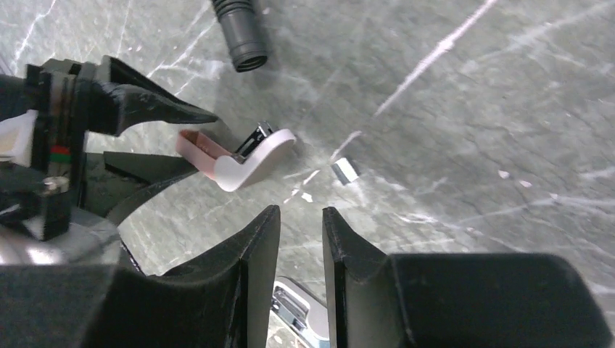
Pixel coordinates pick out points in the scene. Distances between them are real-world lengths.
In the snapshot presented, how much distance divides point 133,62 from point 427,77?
0.856ft

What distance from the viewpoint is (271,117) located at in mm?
225

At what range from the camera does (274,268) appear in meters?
0.132

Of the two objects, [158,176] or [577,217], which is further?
[158,176]

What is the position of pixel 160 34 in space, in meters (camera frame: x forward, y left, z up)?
(0.261, 0.128, 0.116)

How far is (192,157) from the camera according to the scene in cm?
24.5

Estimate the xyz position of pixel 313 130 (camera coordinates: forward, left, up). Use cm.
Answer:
(21.0, 0.0, 2.8)

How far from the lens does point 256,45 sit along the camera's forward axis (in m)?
0.194

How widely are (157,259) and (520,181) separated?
350 millimetres

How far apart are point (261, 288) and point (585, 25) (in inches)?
6.65

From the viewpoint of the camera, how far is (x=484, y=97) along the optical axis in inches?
6.19

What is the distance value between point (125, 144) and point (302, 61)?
0.754 ft

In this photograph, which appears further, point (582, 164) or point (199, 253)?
point (199, 253)

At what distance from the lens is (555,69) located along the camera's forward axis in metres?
0.141

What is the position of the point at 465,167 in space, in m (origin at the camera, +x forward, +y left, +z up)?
(0.169, -0.082, 0.003)

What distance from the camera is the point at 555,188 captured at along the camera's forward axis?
0.496 feet

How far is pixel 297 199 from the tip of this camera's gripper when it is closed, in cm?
8.1

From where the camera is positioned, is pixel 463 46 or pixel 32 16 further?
pixel 32 16

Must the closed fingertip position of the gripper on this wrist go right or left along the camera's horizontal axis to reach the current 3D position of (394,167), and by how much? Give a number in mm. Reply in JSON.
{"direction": "right", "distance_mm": 55}

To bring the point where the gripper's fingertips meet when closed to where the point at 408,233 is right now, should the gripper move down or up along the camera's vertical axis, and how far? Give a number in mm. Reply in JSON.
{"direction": "down", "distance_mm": 19}

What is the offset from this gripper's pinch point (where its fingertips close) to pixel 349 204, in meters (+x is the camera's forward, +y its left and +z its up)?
(0.060, -0.030, -0.002)

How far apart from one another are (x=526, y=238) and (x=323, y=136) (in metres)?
0.128

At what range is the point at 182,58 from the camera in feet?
0.837

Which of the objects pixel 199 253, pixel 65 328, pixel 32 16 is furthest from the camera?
pixel 32 16

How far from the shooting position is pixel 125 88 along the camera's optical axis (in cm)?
14.4

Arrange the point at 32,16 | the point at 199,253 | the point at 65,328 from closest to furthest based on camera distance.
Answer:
the point at 65,328 < the point at 199,253 < the point at 32,16

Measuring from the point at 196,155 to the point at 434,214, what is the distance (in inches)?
6.87
